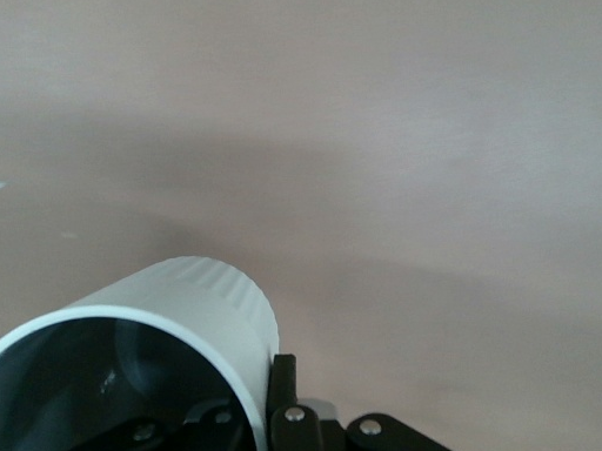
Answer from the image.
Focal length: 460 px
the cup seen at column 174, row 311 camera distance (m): 0.129
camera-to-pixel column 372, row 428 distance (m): 0.109
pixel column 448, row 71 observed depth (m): 0.284
